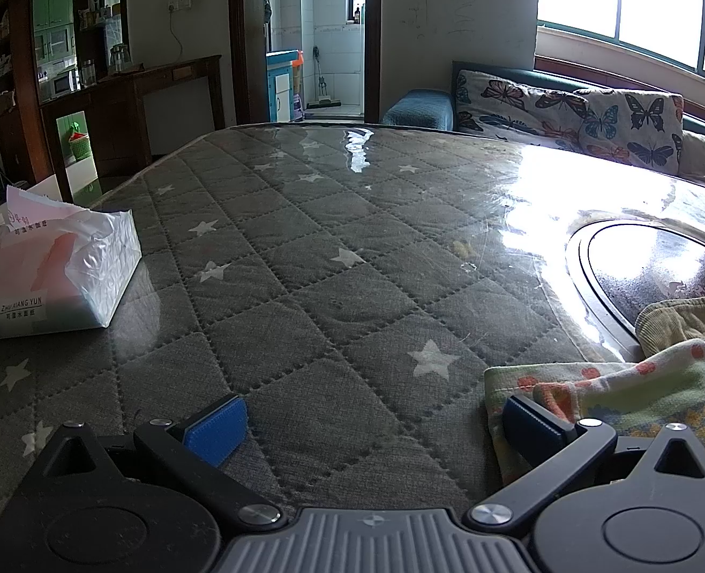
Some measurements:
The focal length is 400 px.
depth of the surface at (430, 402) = 17 cm.
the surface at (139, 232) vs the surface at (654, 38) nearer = The surface at (139, 232).
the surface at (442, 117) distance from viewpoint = 129 cm.
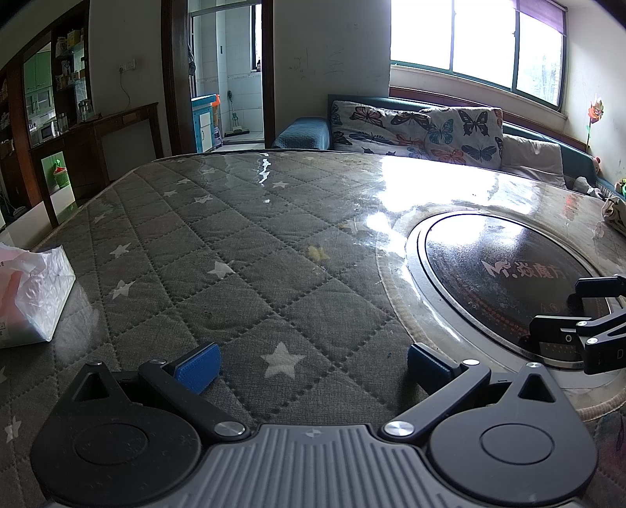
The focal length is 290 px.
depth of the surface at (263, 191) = 36 cm.
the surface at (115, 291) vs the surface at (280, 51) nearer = The surface at (115, 291).
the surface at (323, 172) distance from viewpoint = 42 cm.
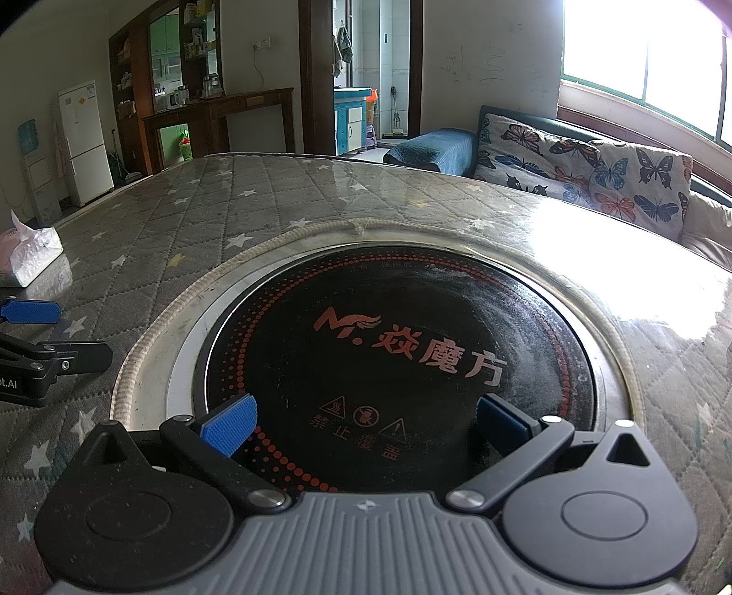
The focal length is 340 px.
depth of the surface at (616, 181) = 120 cm.
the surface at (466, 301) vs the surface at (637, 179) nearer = The surface at (466, 301).
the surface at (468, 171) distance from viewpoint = 147 cm.
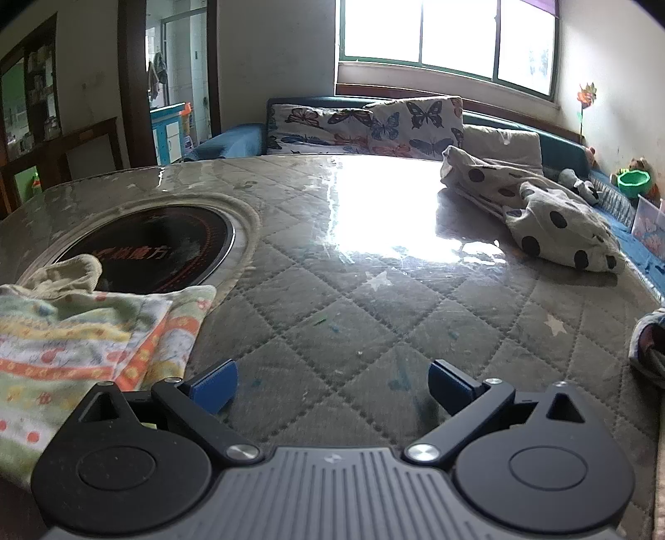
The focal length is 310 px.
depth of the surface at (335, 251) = 26 cm.
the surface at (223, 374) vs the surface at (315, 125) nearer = The surface at (223, 374).
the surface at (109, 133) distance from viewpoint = 175 cm.
